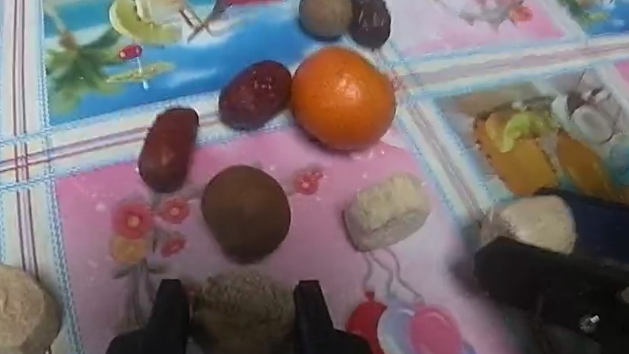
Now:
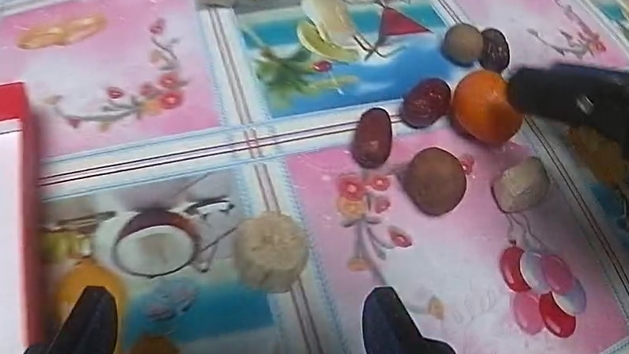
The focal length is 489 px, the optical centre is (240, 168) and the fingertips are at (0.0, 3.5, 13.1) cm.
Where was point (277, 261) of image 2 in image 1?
[0, 334]
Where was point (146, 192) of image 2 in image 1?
out of view
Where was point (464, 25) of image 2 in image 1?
out of view
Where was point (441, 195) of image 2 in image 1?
[248, 234]
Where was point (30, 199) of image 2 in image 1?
out of view
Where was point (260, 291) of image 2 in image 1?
out of view
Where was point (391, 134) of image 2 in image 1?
[196, 142]
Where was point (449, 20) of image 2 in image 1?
out of view
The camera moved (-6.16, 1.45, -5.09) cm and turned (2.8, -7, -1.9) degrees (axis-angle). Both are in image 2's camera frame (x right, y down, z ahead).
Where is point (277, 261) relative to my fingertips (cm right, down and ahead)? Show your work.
Match in image 1: (0, 334)
Lens distortion: too large to triangulate
Depth by eye ~ 16.5 cm
Right of the camera = (x - centre x) * depth / focal length = (277 - 240) * 16.5 / 489 = 1.2 cm
Down from the camera = (y - centre y) * depth / focal length = (261 - 168) * 16.5 / 489 = 3.1 cm
Offset = (right, down, depth) - fingertips = (1.2, 3.1, 16.5) - (0.0, 3.5, 13.1) = (1.2, -0.4, 3.4) cm
Between the fingers? no
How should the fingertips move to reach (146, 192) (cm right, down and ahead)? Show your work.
Match in image 1: out of view, so can't triangulate
Depth by eye ~ 20.1 cm
Right of the camera = (x - centre x) * depth / focal length = (146 - 240) * 20.1 / 489 = -3.9 cm
Down from the camera = (y - centre y) * depth / focal length = (192 - 168) * 20.1 / 489 = 1.0 cm
Offset = (right, down, depth) - fingertips = (-3.9, 1.0, 20.1) - (0.0, 3.5, 13.1) = (-3.9, -2.5, 7.0) cm
Between the fingers? no
